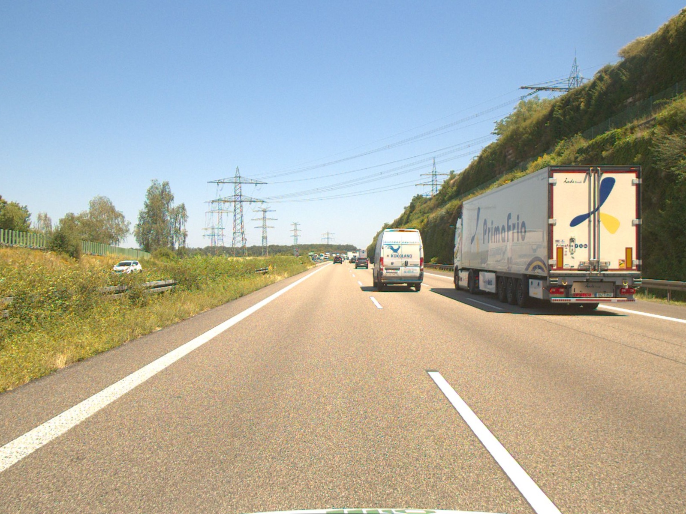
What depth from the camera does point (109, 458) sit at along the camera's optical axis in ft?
17.2

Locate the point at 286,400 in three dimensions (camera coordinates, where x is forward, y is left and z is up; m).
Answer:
(7.43, 0.61, -1.47)

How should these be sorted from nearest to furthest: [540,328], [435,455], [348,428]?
[435,455] < [348,428] < [540,328]

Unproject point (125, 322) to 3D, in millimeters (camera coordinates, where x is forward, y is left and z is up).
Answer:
(13347, 4179, -1206)

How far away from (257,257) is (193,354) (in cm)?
3426

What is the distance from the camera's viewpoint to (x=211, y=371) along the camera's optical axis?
30.2 ft

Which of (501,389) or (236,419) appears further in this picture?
(501,389)

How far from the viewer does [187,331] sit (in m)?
14.0

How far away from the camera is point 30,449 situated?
18.0 ft

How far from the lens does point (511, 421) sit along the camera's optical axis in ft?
21.2

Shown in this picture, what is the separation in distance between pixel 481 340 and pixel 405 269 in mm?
17214

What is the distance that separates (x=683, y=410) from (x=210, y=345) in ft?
24.4

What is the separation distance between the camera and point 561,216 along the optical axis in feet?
59.8

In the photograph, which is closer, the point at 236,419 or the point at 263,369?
the point at 236,419

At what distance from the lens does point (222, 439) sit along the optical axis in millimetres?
5817

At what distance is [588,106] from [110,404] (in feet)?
205

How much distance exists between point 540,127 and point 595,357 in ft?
235

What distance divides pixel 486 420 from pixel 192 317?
12.4 metres

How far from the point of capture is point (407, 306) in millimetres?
21904

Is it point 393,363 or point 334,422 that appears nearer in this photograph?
point 334,422

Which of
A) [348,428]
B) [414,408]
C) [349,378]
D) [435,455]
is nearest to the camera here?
[435,455]

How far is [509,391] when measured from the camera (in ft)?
26.5

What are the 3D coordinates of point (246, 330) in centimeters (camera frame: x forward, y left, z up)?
(1440, 201, -146)
